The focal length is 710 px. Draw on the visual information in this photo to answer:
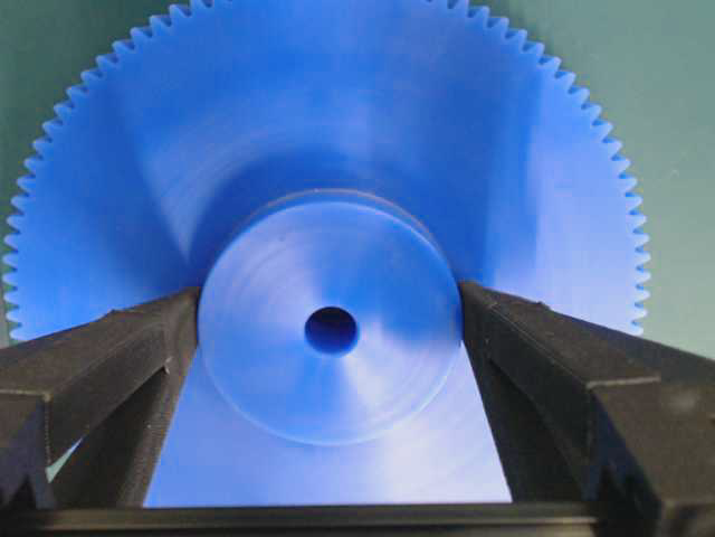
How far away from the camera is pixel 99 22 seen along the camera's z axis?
0.555 ft

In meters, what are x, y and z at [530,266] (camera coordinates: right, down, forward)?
(0.047, 0.001, 0.180)

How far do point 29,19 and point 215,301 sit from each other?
0.081m

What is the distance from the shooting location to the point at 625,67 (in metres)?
0.178

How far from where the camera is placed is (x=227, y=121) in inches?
6.55

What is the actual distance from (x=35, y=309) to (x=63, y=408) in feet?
0.285

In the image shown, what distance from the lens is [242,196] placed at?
17.2 centimetres

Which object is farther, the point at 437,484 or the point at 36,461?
the point at 437,484

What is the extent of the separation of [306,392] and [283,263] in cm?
3.4

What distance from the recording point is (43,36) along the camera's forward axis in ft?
0.557

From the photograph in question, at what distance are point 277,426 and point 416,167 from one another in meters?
0.073

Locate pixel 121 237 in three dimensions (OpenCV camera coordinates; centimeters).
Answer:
(-5.5, -0.6, 17.4)

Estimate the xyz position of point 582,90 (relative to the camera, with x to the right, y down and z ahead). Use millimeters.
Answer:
(56, -41, 167)

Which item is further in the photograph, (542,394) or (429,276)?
(429,276)

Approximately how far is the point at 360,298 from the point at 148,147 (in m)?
0.062

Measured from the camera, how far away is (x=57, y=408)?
100 mm

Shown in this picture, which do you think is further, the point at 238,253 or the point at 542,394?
the point at 238,253

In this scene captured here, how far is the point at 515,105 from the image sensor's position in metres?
0.167

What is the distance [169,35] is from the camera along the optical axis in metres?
0.160

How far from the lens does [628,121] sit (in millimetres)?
182

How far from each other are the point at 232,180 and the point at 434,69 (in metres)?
0.054
